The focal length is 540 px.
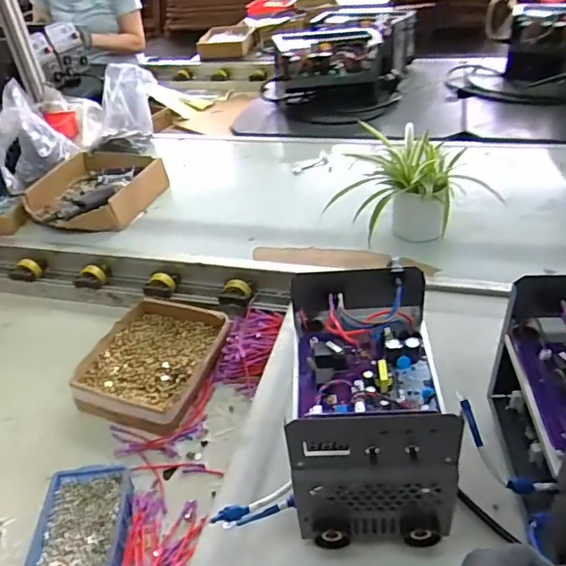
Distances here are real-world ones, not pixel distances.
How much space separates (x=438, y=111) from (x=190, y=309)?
2.813 feet

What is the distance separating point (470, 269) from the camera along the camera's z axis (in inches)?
38.68

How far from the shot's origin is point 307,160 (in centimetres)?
124.0

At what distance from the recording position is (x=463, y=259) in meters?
0.981

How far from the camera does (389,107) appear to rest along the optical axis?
1430 millimetres

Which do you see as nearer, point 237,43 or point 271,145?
point 271,145

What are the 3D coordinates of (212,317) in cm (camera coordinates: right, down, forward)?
(-11.7, 5.7, 89.1)

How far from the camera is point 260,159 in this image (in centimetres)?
128.9

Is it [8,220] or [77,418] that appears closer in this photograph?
[77,418]

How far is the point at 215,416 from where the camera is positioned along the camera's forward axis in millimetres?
798

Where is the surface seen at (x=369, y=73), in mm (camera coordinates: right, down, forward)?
(230, -558, 1427)

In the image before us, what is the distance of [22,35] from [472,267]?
1.195 meters

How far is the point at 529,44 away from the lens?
1.479 meters

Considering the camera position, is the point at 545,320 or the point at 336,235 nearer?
the point at 545,320

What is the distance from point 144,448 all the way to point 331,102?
3.451 ft

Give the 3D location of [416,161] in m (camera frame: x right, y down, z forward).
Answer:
(0.230, -0.210, 0.921)

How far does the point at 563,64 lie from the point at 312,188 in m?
0.780

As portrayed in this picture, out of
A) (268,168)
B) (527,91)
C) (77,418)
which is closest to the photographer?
(77,418)

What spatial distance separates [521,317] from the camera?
1.869ft

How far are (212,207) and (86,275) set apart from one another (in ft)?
0.968

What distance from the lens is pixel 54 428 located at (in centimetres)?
80.1

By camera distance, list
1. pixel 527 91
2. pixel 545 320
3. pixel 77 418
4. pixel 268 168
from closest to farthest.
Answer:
pixel 545 320, pixel 77 418, pixel 268 168, pixel 527 91

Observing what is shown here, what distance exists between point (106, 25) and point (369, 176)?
5.256 ft
